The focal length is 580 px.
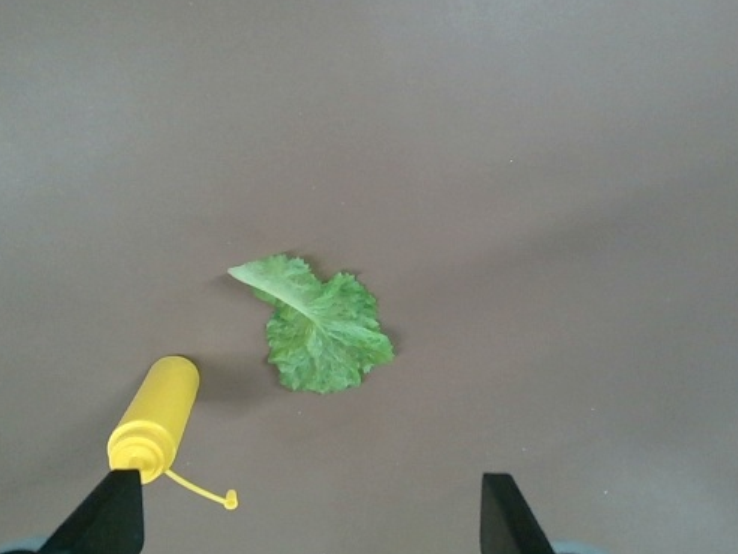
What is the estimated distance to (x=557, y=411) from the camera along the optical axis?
24.24 inches

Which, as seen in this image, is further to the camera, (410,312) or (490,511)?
(410,312)

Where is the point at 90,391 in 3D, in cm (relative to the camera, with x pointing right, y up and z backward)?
(-26.2, -10.8, -53.6)

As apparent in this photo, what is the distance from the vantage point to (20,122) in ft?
1.546

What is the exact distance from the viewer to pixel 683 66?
0.545 metres

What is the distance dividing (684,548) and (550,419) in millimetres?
261

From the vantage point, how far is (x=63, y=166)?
0.485 meters

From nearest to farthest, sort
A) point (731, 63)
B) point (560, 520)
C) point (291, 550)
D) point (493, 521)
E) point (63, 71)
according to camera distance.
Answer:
point (493, 521) → point (63, 71) → point (731, 63) → point (291, 550) → point (560, 520)

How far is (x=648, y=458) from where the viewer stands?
0.649 meters

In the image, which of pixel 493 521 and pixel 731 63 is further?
pixel 731 63

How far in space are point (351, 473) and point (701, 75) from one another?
1.699 ft

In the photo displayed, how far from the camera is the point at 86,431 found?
0.544 metres

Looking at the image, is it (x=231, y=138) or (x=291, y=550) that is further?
(x=291, y=550)

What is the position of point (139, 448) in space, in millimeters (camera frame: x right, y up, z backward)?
(-160, -120, -399)

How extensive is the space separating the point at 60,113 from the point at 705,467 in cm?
75.7

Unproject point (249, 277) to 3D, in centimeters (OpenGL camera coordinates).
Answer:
(-10.3, -0.1, -49.4)

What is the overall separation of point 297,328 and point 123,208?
187 millimetres

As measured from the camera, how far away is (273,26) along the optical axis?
0.483 meters

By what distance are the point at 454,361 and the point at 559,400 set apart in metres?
0.127

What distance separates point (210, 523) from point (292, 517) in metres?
0.084

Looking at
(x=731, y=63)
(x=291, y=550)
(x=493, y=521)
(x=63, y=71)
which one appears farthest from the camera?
(x=291, y=550)

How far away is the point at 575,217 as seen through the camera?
565 mm

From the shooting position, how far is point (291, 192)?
519mm
